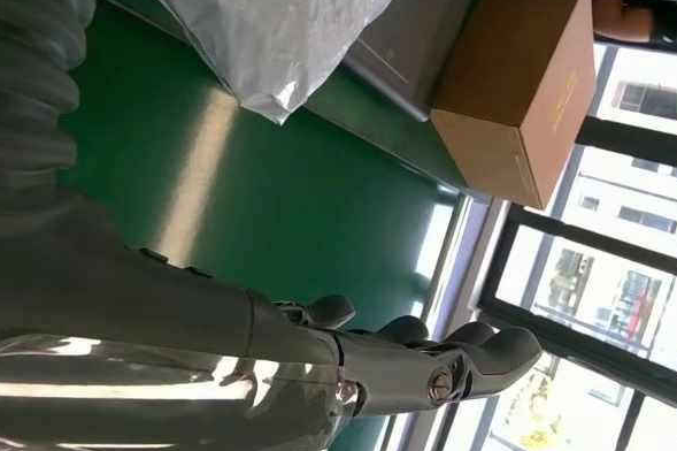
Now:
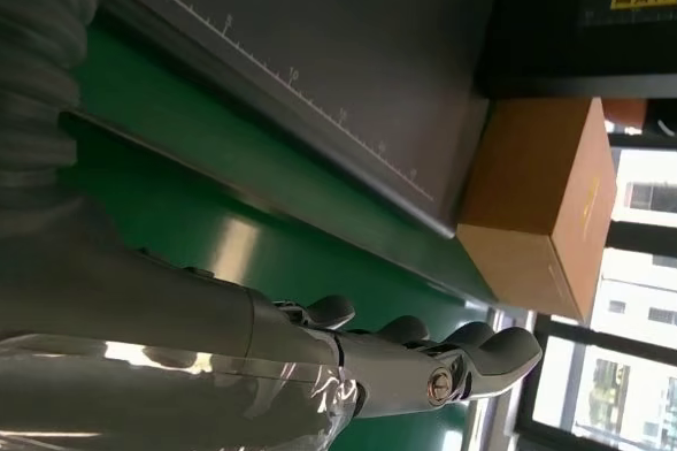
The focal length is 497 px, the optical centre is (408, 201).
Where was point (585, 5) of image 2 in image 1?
out of view
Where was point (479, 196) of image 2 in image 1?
[457, 83]
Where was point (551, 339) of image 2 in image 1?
[521, 228]
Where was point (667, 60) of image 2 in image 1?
out of view
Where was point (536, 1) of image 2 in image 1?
out of view
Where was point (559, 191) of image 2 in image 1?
[533, 85]
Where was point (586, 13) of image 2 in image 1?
out of view
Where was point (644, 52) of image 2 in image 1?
out of view
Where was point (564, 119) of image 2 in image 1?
[549, 11]
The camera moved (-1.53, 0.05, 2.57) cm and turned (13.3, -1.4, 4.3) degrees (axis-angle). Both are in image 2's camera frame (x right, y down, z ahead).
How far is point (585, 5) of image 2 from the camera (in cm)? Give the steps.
Same point in image 1: out of view, so can't triangulate
Estimated depth ≈ 45.9 cm
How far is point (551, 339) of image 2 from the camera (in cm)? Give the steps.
Same point in image 1: (521, 228)
Lens distortion: small
Without the rotation = (521, 228) rotated by (-13.3, 1.4, -4.3) degrees = (545, 338)
Shift in x = 545 - 551 = -6 px, too small to triangulate
Estimated depth ≈ 274.5 cm
